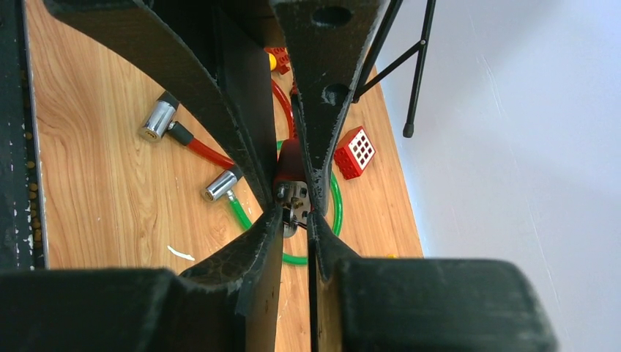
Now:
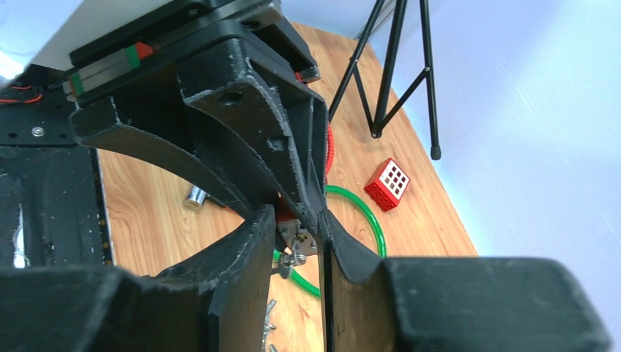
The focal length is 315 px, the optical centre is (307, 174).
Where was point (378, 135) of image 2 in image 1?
[355, 100]
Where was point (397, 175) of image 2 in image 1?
[364, 145]
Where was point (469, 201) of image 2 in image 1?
[420, 183]
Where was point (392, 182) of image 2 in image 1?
[359, 152]
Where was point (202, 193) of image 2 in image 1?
[163, 123]
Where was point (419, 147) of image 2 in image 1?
[386, 122]
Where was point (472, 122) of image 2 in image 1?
[442, 108]
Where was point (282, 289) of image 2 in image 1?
hidden
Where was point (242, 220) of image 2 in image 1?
[203, 163]
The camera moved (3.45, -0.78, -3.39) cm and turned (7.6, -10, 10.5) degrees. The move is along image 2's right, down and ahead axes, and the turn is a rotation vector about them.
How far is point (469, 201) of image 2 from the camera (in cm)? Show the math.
Same point in image 1: (420, 183)
Lens distortion: small
Corrected for the turn = (420, 183) rotated by (-7.6, 10, -10.5) degrees = (492, 199)
Parallax in x = 492 - 469 = 23 px
Pixels from centre = 492 - 307 = 185 px
Depth = (focal length * move right - pixels from centre * move ahead) / parallax = (315 * 3.45 - 185 * (-3.39)) / 23 = (1086.75 - (-627.15)) / 23 = 1713.9 / 23 = 74.5 cm
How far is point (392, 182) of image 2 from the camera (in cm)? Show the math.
Same point in image 1: (359, 152)
Lens distortion: small
Corrected for the turn = (359, 152) rotated by (-7.6, 10, -10.5) degrees = (416, 179)
Parallax in x = 416 - 392 = 24 px
Pixels from centre = 416 - 307 = 109 px
Depth = (focal length * move right - pixels from centre * move ahead) / parallax = (315 * 3.45 - 109 * (-3.39)) / 24 = (1086.75 - (-369.51)) / 24 = 1456.26 / 24 = 60.7 cm
